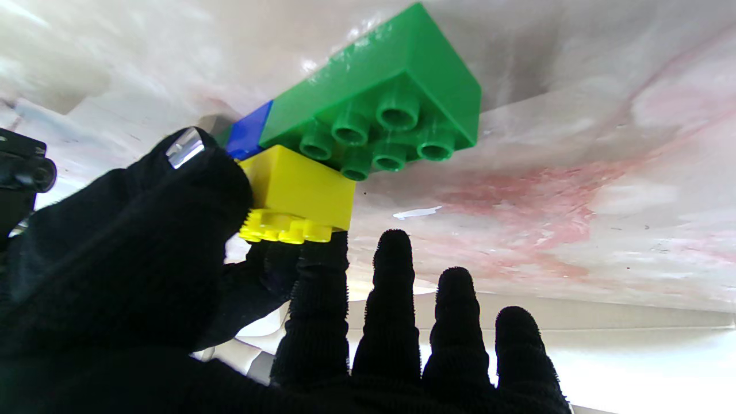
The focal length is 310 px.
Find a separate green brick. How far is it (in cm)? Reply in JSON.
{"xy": [382, 112], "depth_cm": 7.4}
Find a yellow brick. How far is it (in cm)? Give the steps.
Pixel: (302, 191)
Endpoints: (293, 242), (298, 153)
Span in the image = sqrt((298 - 293)**2 + (242 - 153)**2) = 89 px
True span ~ 2.9 cm
Depth = focal length * true span / span in the image = 310 * 2.9 / 89 = 10.1 cm
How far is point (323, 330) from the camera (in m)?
0.113
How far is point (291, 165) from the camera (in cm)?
9.6
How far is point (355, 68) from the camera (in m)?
0.078
